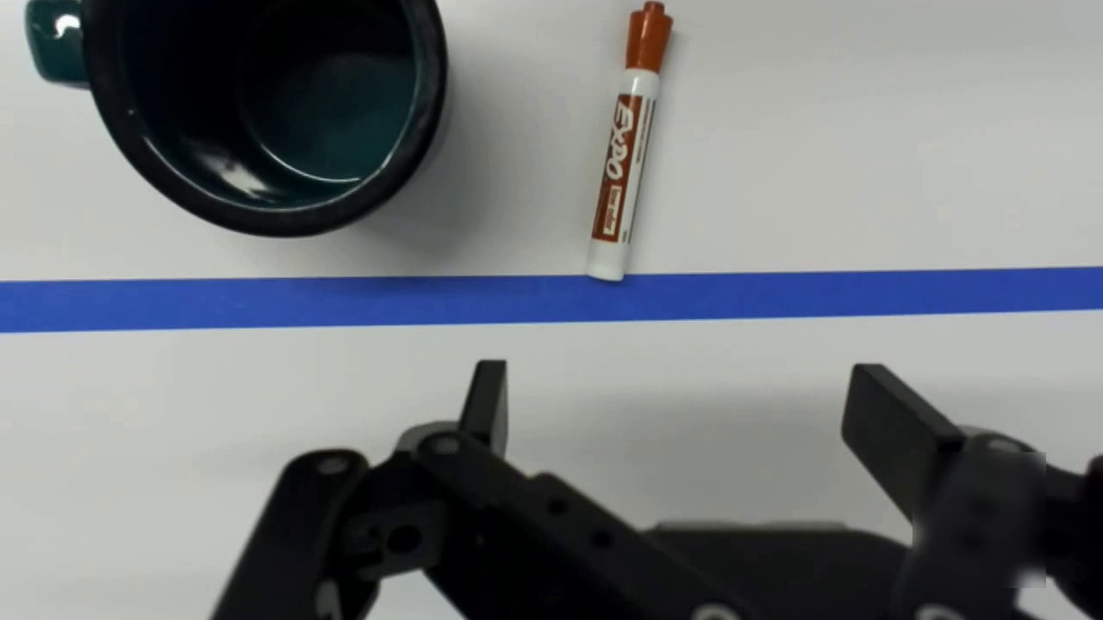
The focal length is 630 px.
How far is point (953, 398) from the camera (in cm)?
34.0
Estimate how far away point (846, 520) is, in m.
0.352
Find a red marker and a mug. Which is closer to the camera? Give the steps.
Red marker: pixel (622, 155), depth ≈ 28.3 cm
Mug: pixel (275, 95), depth ≈ 25.3 cm
Compare the depths: 25.3 < 28.3
Closer: mug
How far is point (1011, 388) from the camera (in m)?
0.343
